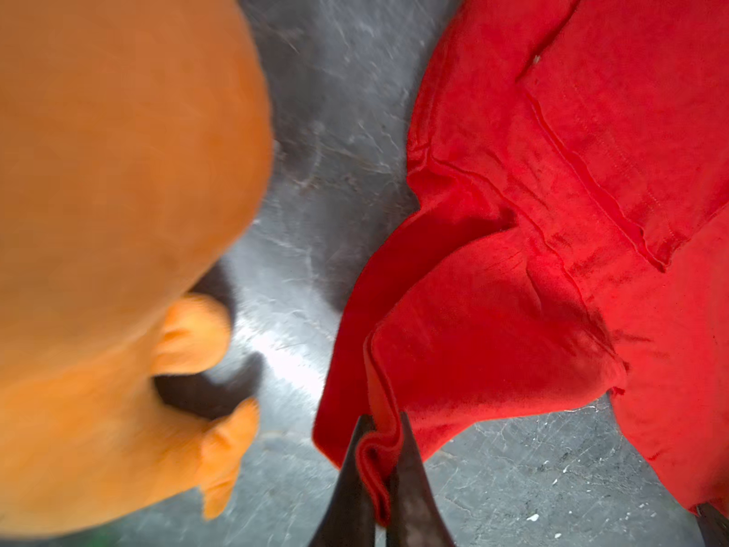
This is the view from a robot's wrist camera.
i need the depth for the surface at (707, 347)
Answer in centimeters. 24.2 centimeters
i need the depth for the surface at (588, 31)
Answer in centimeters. 13.8 centimeters
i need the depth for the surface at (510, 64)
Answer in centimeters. 13.7 centimeters
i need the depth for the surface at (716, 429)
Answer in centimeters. 29.0 centimeters
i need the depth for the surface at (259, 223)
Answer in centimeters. 13.8 centimeters
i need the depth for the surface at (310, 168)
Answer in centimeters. 13.5 centimeters
